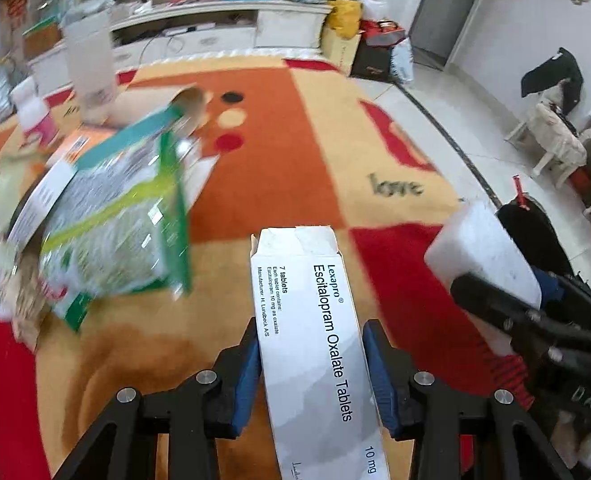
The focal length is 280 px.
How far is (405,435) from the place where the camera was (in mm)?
59

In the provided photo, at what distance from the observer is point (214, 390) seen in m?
0.071

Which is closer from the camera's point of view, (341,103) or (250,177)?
(250,177)

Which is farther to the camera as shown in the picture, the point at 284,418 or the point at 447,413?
the point at 284,418

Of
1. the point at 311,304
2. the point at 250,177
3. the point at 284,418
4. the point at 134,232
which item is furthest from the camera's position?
the point at 250,177

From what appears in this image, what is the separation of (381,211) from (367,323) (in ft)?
0.496

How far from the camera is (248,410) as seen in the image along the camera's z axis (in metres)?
0.075

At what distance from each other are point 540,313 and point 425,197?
19.8 centimetres

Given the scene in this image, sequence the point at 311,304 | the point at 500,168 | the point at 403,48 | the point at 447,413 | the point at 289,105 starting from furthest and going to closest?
the point at 403,48, the point at 500,168, the point at 289,105, the point at 311,304, the point at 447,413

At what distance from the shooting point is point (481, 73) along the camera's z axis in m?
2.166

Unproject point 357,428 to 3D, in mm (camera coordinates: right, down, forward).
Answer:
(23, 72, 85)

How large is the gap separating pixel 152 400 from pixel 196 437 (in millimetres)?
26

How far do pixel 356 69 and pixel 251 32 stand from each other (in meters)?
0.775

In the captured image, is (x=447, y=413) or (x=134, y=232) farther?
(x=134, y=232)

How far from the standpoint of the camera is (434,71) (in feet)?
7.896

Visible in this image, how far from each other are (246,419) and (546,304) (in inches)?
7.40

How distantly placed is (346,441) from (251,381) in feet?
0.144

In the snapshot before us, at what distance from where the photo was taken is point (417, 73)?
7.084 feet

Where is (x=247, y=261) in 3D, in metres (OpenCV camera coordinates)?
(-0.034, 0.015, 0.192)

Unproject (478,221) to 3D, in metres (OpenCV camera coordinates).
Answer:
(0.097, -0.011, 0.123)

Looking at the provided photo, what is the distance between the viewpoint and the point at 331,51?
4.909 ft

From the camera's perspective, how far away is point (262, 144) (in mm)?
267

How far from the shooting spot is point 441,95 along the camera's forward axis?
188.4cm
